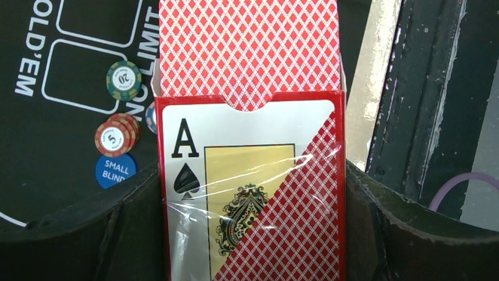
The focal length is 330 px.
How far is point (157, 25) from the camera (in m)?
0.369
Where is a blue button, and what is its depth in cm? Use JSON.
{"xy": [116, 168], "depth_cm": 36.8}
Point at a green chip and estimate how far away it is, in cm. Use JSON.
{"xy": [123, 75], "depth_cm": 35.8}
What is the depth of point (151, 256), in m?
0.101
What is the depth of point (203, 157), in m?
0.109
